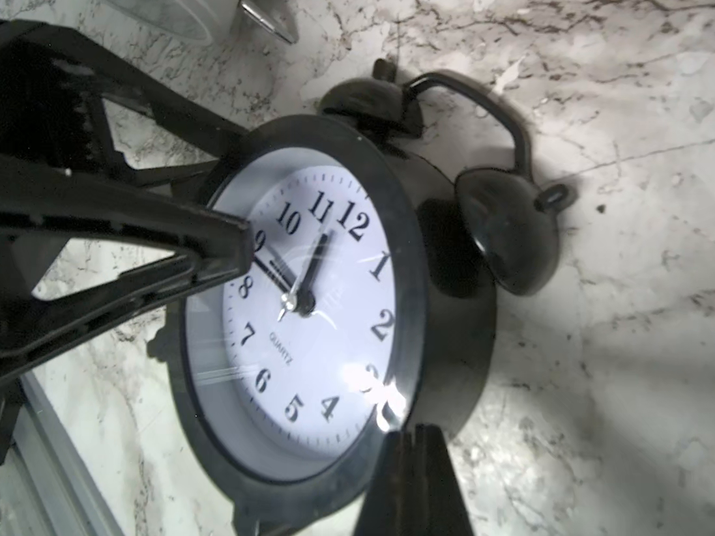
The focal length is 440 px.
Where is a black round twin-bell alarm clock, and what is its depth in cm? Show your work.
Pixel: (337, 348)
Opposite edges: (175, 399), (530, 162)
Size in the image = √((530 - 175)² + (399 - 162)²) = 427 px
True size ≈ 13.1 cm
Distance from the camera = focal length × true size / size in the image = 440 × 13.1 / 427 = 13.5 cm
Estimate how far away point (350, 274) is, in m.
0.126
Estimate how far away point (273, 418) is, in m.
0.133
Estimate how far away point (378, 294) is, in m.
0.120
